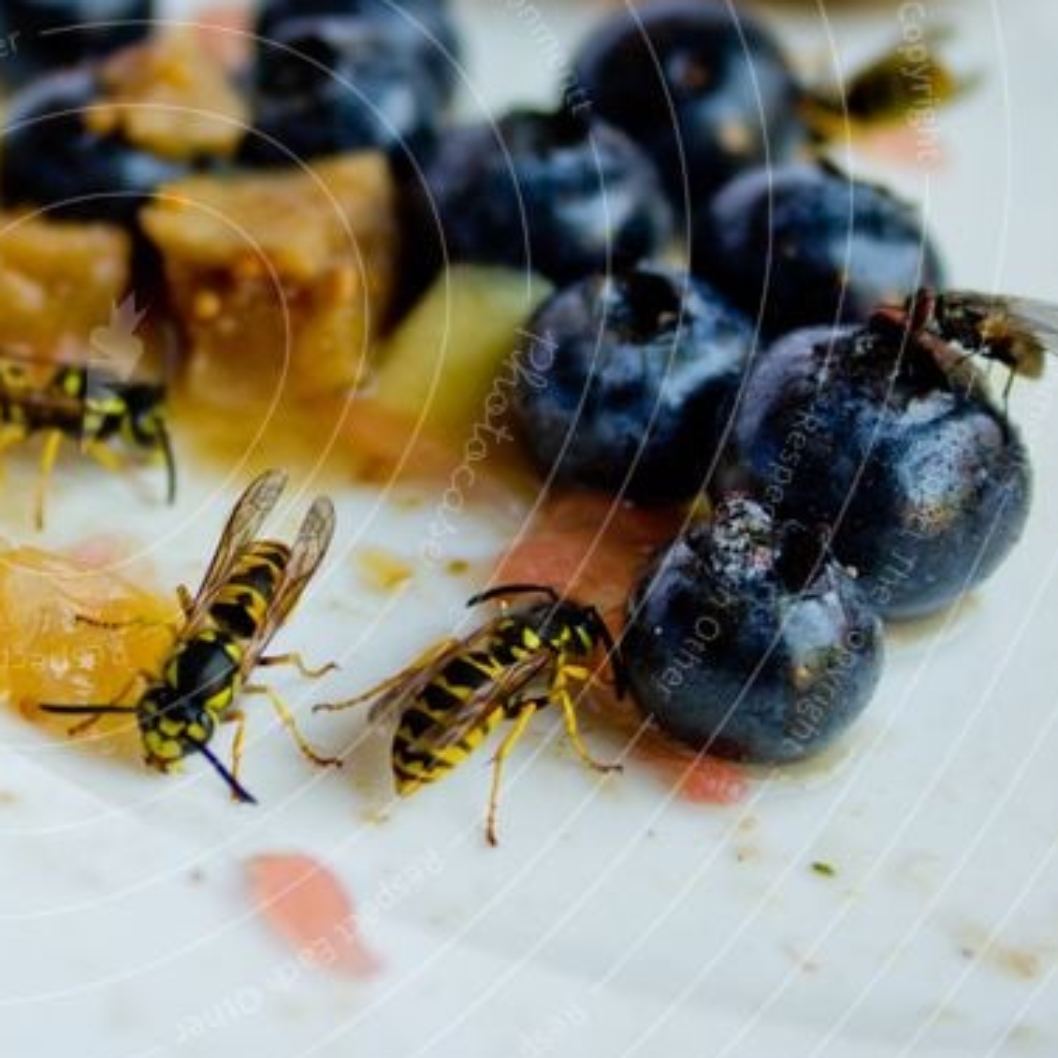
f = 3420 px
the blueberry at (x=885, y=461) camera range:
7 inches.
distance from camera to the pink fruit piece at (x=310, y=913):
6 inches.
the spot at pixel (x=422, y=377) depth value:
7 inches.
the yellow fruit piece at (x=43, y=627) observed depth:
7 inches.
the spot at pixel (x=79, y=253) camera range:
7 inches.
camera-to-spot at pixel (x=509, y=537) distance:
7 inches.
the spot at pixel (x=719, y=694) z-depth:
6 inches.
